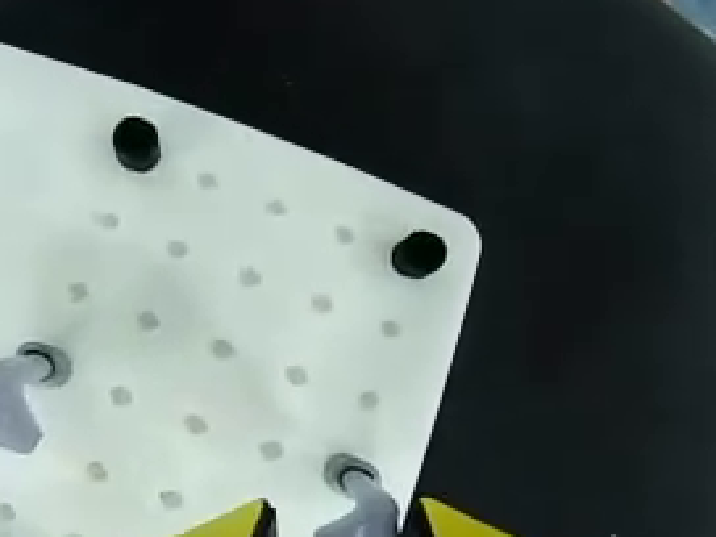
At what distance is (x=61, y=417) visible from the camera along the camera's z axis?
0.392ft

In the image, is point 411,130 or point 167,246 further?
point 411,130

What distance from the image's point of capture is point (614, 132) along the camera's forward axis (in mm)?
199

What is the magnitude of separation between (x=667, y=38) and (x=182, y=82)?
0.225m

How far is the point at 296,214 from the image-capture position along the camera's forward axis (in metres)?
0.148

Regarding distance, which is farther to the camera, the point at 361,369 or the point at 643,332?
the point at 643,332

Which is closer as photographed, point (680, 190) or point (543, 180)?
point (543, 180)

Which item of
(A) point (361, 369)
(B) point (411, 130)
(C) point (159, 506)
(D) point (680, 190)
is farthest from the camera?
(D) point (680, 190)

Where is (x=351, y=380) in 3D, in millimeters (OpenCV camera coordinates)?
(-2, 29, 142)

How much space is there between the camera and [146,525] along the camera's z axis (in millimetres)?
119

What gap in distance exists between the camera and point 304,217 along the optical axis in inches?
5.83

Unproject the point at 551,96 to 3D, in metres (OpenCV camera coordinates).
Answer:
(0.072, -0.065, 0.193)

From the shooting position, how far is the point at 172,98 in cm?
14.6

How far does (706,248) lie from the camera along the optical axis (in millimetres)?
202

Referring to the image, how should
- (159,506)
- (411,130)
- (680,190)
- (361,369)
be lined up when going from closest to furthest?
(159,506) → (361,369) → (411,130) → (680,190)

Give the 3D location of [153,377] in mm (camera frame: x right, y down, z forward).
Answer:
(-50, 26, 128)

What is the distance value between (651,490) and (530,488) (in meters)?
0.056

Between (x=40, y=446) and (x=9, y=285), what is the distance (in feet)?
0.136

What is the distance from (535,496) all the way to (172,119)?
154 millimetres

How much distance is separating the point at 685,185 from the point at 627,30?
0.078m

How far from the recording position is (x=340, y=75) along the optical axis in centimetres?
16.9

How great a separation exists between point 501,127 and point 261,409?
0.394ft

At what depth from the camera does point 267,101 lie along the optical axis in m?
0.160
